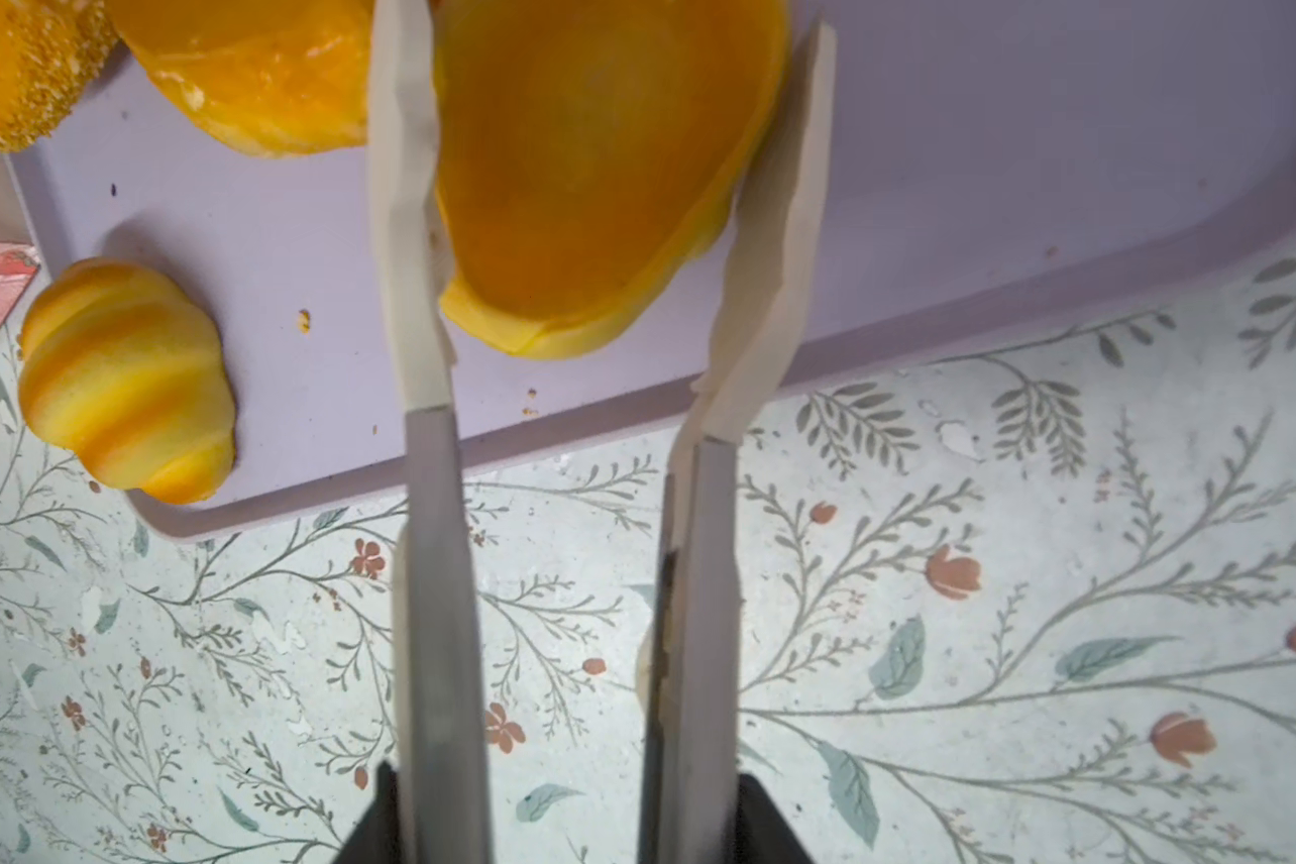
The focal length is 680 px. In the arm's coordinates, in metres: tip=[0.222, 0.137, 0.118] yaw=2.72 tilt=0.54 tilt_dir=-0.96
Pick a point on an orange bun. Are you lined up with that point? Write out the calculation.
Orange bun: at (612, 149)
Going straight down, the gripper lands at: (568, 813)
Error right in the image ≈ -0.017 m (measured in the arm's xy plane; from this camera angle, the point appears right of the landing spot)
Error up in the image ≈ 0.091 m
Image right, in the arm's axes = (cos(yaw), sin(yaw)) = (cos(2.72), sin(2.72)) = (-0.912, 0.409)
Image up, in the arm's axes = (-sin(yaw), cos(yaw)) = (-0.409, -0.912)
Move = error right × image right + error up × image up = -0.017 × (-0.912, 0.409) + 0.091 × (-0.409, -0.912) = (-0.022, -0.090) m
New position = tip + move = (0.222, 0.137) + (-0.022, -0.090) = (0.200, 0.047) m
Distance to move = √((-0.022)² + (-0.090)²) = 0.093 m
Lined up (within 0.02 m)? 0.093 ≥ 0.02, so no
